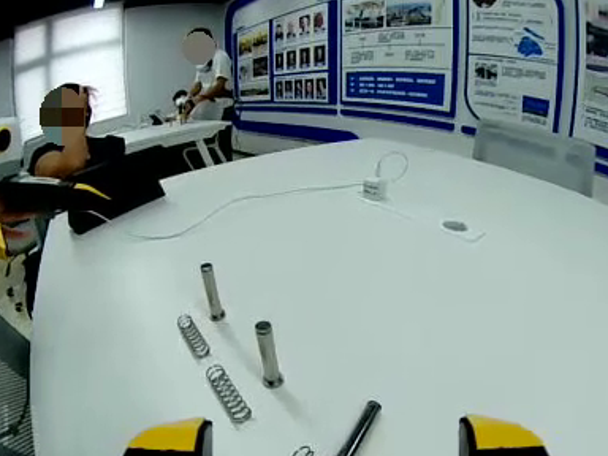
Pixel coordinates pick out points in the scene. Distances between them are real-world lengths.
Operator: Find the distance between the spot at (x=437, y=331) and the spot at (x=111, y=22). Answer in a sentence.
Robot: The spot at (x=437, y=331) and the spot at (x=111, y=22) are 5014 mm apart.
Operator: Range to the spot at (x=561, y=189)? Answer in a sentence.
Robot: Relative to the camera, the spot at (x=561, y=189) sits at a depth of 741 mm.
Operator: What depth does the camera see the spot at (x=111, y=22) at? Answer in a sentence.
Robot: Relative to the camera, the spot at (x=111, y=22) sits at a depth of 3307 mm.
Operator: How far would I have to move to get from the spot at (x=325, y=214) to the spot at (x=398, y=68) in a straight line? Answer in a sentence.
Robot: A straight line from the spot at (x=325, y=214) to the spot at (x=398, y=68) would be 2283 mm long.
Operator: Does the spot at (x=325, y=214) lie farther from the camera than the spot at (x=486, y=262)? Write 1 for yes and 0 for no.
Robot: 1
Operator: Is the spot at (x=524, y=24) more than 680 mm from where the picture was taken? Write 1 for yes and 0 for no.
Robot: 1
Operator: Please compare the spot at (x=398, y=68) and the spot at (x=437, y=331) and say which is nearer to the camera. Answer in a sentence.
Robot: For the spot at (x=398, y=68) versus the spot at (x=437, y=331), closer to the camera is the spot at (x=437, y=331).
